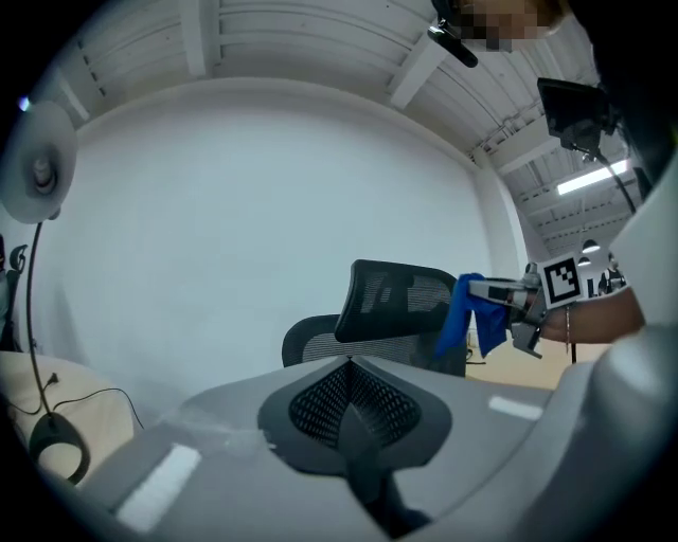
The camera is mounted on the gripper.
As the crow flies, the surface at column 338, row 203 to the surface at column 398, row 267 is 61 cm.
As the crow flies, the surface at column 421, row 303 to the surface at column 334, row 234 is 56 cm.
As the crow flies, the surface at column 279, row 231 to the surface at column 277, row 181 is 29 cm.
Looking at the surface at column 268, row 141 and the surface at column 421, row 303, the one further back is the surface at column 268, row 141.
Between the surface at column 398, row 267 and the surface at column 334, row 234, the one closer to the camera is the surface at column 398, row 267.
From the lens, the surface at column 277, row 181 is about 74 cm away.
